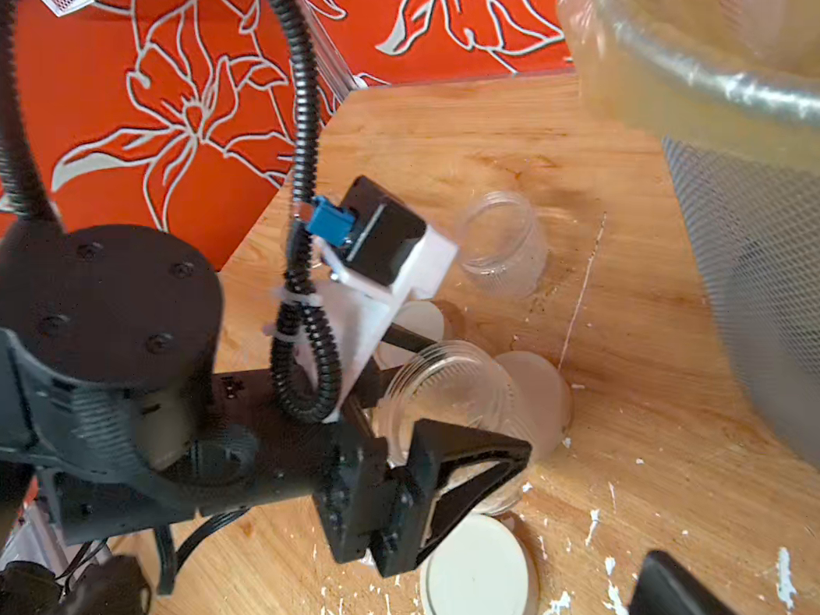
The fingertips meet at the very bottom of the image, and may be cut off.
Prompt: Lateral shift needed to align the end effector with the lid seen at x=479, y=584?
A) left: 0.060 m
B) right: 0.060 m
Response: B) right: 0.060 m

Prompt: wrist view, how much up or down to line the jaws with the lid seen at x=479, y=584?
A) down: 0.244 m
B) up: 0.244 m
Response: A) down: 0.244 m

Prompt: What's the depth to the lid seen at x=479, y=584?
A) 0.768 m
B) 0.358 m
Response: B) 0.358 m

